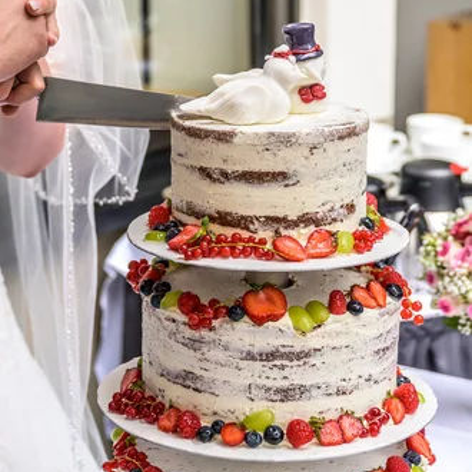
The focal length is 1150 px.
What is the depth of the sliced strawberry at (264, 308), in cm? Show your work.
Opposite edges: (241, 305), (287, 305)
Actual size ≈ 5.1 cm
Size in the image = 287 - 241 = 46 px
Distance from the camera = focal length * actual size / size in the image = 1150 * 5.1 / 46 = 127.5 cm
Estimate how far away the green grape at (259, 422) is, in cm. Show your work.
Opposite edges: (243, 420), (275, 420)
Actual size ≈ 3.6 cm
Size in the image = 275 - 243 = 32 px
Distance from the camera = focal length * actual size / size in the image = 1150 * 3.6 / 32 = 129.4 cm
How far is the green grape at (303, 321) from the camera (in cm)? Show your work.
Opposite edges: (291, 306), (308, 333)
Actual size ≈ 3.5 cm
Size in the image = sqrt((308 - 291)^2 + (333 - 306)^2) = 32 px
Distance from the camera = focal length * actual size / size in the image = 1150 * 3.5 / 32 = 125.8 cm
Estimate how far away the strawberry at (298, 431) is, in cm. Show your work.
Opposite edges: (298, 418), (298, 448)
Actual size ≈ 3.2 cm
Size in the image = 448 - 418 = 30 px
Distance from the camera = focal length * actual size / size in the image = 1150 * 3.2 / 30 = 122.7 cm
